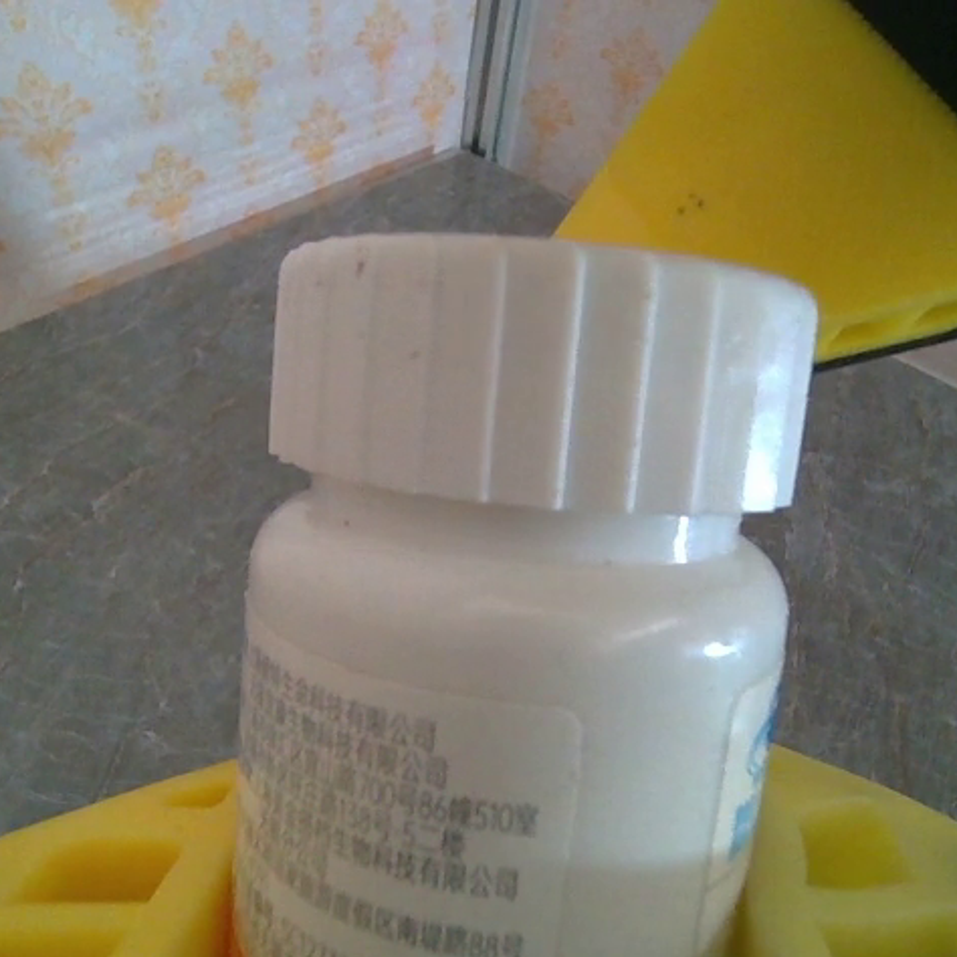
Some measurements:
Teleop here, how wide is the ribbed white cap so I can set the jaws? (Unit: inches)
approx. 0.7 in
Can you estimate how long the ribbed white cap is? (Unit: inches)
approx. 1.7 in
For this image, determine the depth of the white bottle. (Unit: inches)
approx. 2.2 in
